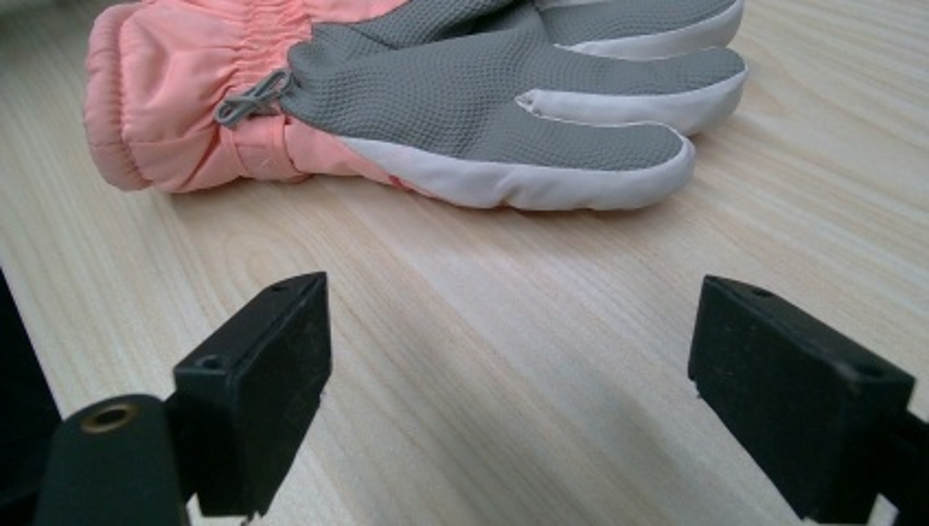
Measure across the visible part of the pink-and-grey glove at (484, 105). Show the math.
Real span ≈ 18.8 cm
Opposite edges: (123, 105), (735, 105)
Apparent span = 735 - 123 = 612 px
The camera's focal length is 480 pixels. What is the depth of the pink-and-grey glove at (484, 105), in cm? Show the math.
Depth = focal length · real span / apparent span = 480 · 18.8 / 612 = 14.7 cm
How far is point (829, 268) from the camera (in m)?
0.136
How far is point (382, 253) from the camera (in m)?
0.157
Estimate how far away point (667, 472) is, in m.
0.116
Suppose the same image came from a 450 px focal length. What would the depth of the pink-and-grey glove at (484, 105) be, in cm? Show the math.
Depth = focal length · real span / apparent span = 450 · 18.8 / 612 = 13.8 cm
